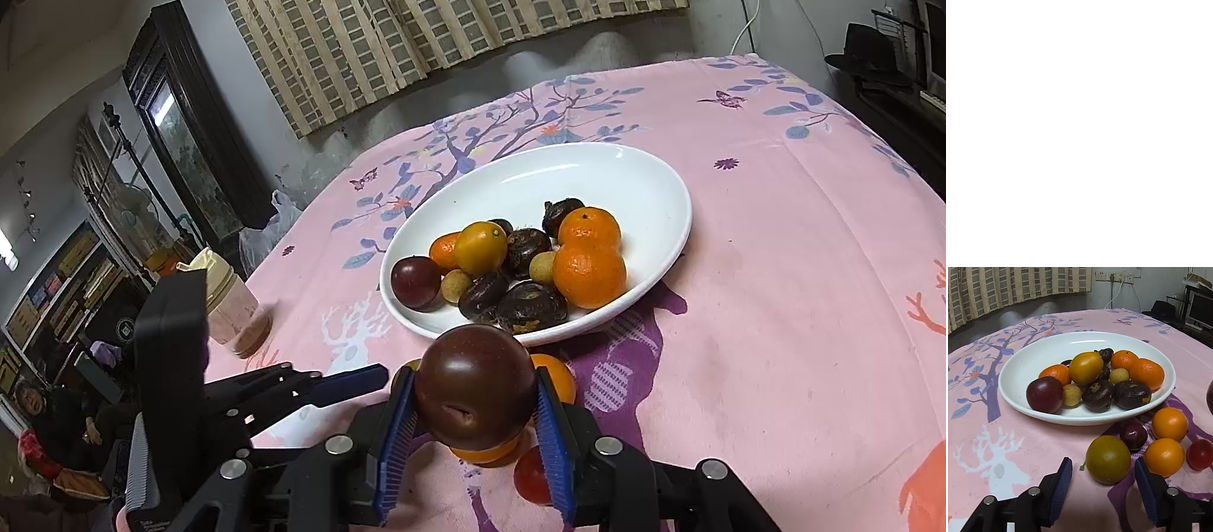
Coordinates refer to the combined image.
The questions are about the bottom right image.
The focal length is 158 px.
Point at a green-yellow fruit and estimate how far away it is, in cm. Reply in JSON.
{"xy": [1108, 459], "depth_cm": 11.3}
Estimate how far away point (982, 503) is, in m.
0.058
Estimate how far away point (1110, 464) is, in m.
0.112
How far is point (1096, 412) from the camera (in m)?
0.172
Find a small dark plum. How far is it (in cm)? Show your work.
Pixel: (1134, 435)
Endpoints: (1125, 424), (1142, 446)
Apparent size = √((1142 − 1125)² + (446 − 424)²) = 28 px
Actual size ≈ 2.6 cm
Depth = focal length × actual size / apparent size = 158 × 2.6 / 28 = 14.7 cm
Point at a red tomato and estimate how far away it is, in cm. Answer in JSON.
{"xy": [1200, 454], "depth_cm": 12.6}
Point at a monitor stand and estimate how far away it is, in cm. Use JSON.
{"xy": [1210, 313], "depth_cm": 88.6}
